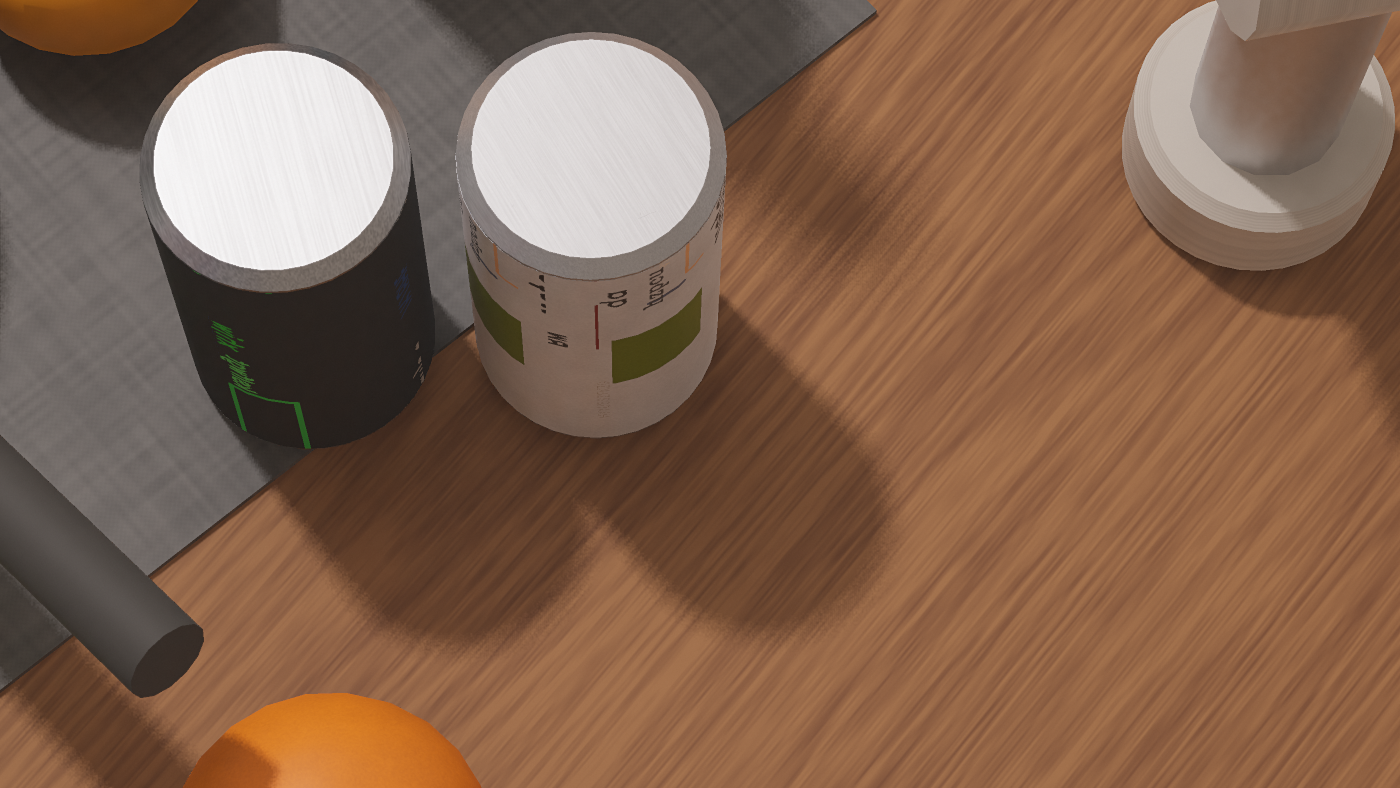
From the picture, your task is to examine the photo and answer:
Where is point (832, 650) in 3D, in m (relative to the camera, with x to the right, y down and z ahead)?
(0.035, 0.068, 0.980)

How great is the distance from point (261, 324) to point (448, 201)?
0.127 m

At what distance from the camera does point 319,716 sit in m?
0.903

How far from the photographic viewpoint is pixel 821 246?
102.0 cm

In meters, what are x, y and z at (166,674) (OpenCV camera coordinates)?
(-0.124, 0.065, 0.858)

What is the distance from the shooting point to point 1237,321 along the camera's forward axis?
1.014 meters

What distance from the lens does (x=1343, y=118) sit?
0.979 meters

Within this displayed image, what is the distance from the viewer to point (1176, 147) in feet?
3.260

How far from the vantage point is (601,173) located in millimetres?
891

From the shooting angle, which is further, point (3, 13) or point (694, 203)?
point (3, 13)

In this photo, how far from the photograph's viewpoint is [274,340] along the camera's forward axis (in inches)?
35.97

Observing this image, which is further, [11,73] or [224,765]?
[11,73]

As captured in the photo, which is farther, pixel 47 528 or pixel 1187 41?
pixel 1187 41

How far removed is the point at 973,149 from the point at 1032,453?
91mm

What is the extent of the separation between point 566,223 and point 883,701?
0.562ft

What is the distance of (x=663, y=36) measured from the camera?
103.9 centimetres

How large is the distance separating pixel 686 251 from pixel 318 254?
0.089 metres
